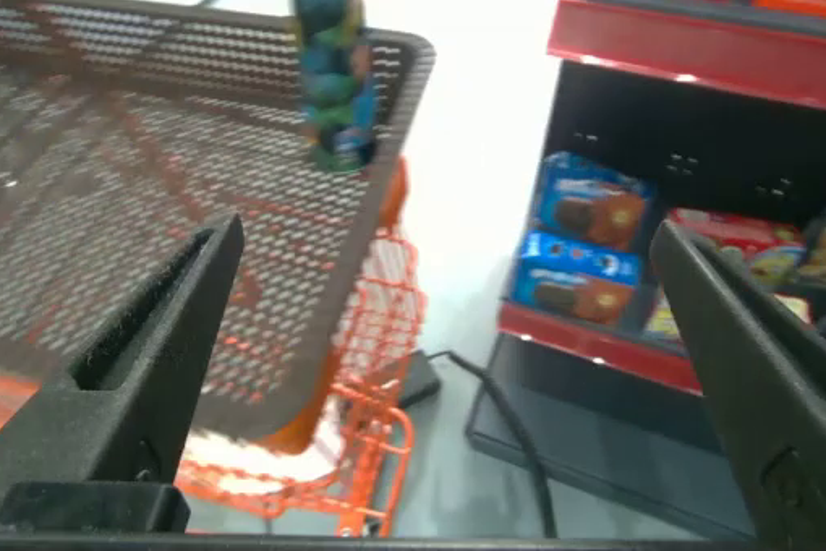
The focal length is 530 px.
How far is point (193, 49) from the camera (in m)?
0.479
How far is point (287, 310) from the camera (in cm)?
36.2
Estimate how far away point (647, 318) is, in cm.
64.4
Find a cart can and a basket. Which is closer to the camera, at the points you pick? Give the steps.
Cart can: at (332, 65), depth ≈ 35.5 cm
Basket: at (81, 162), depth ≈ 45.3 cm
Comparison: 35.5 < 45.3
Answer: cart can
